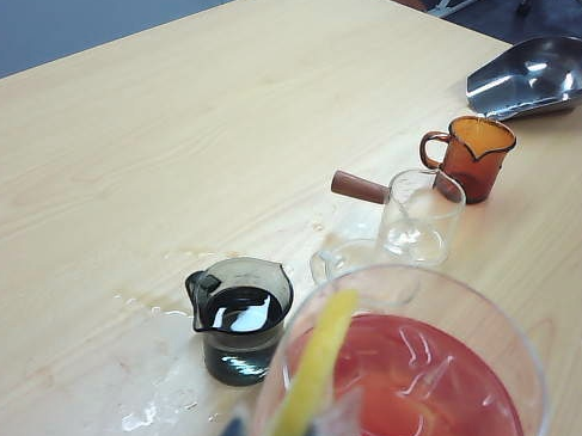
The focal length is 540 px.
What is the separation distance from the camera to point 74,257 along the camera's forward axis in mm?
417

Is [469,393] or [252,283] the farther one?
[252,283]

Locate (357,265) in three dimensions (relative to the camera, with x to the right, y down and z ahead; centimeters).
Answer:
(5.3, 3.8, 42.9)

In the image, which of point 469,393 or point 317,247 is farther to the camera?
point 317,247

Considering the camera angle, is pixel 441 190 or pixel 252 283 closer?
pixel 252 283

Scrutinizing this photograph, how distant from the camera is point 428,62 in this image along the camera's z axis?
2.340 ft

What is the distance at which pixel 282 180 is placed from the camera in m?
0.50

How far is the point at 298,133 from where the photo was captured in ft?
1.86

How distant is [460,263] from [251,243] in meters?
0.17

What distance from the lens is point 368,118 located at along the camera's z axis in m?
0.60

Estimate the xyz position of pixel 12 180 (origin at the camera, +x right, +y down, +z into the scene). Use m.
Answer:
(-0.235, -0.031, 0.478)

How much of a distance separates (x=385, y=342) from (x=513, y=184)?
1.356 ft

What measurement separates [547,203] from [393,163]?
151 millimetres

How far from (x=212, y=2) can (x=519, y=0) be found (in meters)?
1.89

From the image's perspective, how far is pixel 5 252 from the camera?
0.42 m

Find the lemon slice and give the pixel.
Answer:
(301,407)

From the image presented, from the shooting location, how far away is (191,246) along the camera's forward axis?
1.422 feet

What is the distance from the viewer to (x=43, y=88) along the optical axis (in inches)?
23.34
